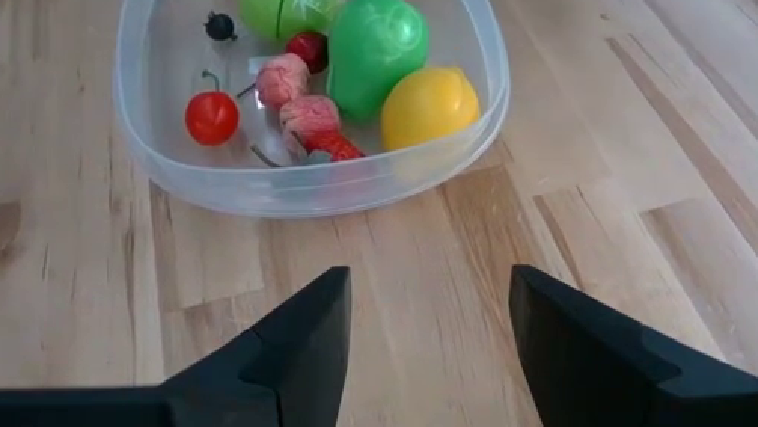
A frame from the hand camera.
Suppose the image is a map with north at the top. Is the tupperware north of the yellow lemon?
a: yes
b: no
b: no
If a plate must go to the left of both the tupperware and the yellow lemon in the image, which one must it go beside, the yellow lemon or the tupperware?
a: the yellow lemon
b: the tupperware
b: the tupperware
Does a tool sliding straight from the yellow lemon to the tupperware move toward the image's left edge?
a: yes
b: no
a: yes
